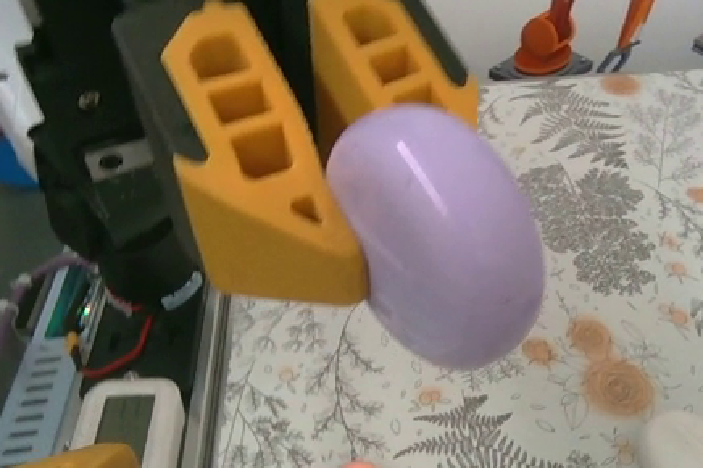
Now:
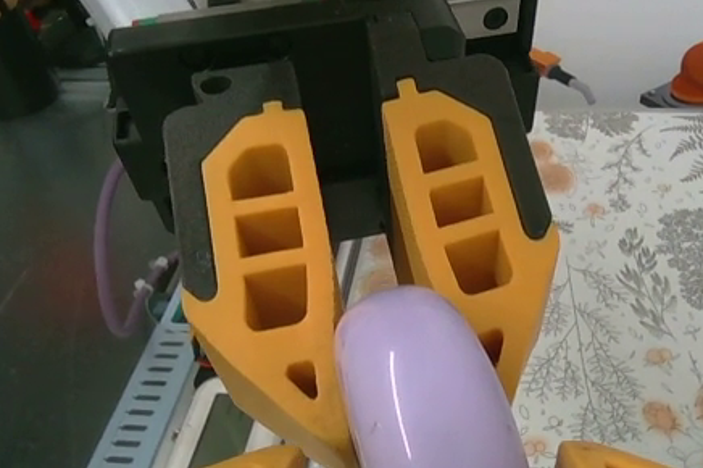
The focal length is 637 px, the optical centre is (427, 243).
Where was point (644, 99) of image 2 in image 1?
[491, 73]
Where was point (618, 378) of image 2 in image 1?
hidden
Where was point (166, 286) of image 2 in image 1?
[34, 303]
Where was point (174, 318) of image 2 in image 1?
[48, 333]
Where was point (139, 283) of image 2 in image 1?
[2, 303]
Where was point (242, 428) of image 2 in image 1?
[137, 427]
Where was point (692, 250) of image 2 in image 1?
[549, 203]
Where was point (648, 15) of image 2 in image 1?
out of view
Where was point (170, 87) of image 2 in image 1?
moved
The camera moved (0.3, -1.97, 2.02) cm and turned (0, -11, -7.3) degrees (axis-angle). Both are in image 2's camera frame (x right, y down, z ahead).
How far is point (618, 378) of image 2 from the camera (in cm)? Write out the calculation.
In image 1: hidden, so can't triangulate
Depth by eye ≈ 41.3 cm
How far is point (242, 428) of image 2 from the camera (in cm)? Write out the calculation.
In image 1: (137, 427)
Lens distortion: small
Without the rotation = (137, 427) rotated by (0, 11, 7.3) degrees = (255, 386)
Disparity in y = 386 - 428 = -42 px
Pixels from centre = 386 - 243 = 143 px
Depth = (focal length × move down - pixels from centre × move ahead) / disparity = (637 × (-1.97) - 143 × 2.02) / (-42) = (-1254.89 - 288.86) / (-42) = -1543.75 / (-42) = 36.8 cm
